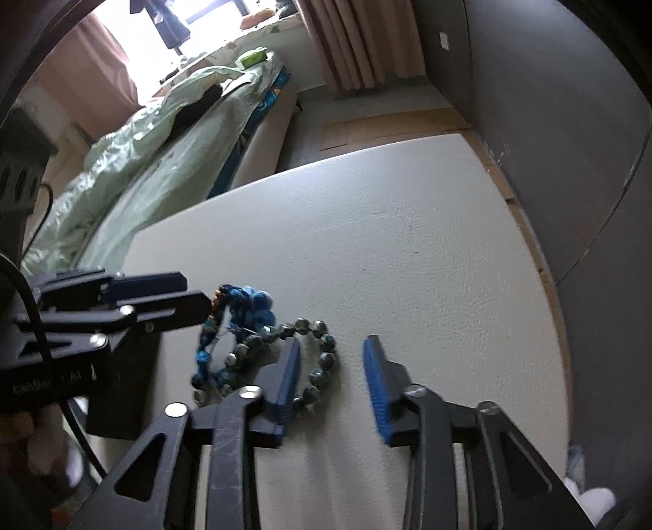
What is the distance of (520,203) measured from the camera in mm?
583

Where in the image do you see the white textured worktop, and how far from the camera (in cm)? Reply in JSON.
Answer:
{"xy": [407, 244], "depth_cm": 14.6}

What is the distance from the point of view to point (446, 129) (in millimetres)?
840

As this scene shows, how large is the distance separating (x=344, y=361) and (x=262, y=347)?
51 millimetres

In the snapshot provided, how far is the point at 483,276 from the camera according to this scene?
0.12m

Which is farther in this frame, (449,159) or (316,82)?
(316,82)

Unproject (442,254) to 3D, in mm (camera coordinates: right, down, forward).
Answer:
(66, -15, 135)

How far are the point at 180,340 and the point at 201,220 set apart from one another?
129mm

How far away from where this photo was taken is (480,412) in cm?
6.2

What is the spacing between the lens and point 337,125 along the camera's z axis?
3.531 feet

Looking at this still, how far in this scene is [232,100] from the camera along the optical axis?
592 millimetres

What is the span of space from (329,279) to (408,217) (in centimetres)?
6.6

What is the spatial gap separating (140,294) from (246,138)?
0.74 metres

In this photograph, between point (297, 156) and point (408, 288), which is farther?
point (297, 156)

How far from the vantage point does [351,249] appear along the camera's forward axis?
15.8 cm

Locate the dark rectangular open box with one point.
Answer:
[122,391]

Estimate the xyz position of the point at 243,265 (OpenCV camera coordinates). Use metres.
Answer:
(-0.065, -0.012, 0.184)

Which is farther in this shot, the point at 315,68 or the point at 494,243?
the point at 315,68

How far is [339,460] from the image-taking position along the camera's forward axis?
0.10 meters

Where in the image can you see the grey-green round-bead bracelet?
[322, 358]
